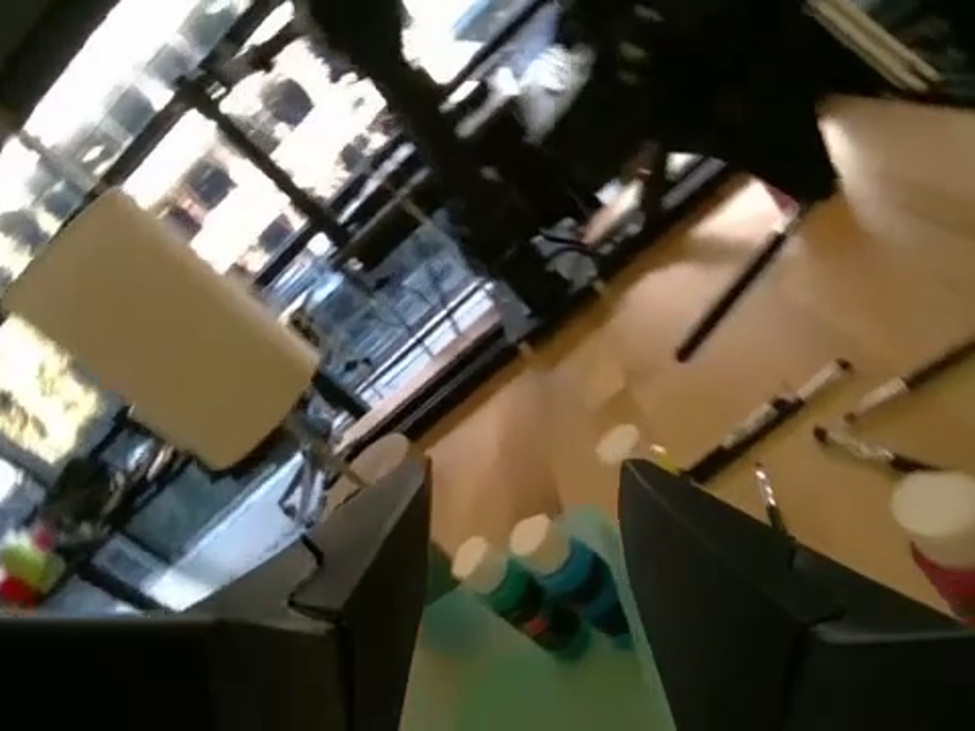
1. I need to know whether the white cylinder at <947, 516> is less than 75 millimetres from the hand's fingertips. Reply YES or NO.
NO
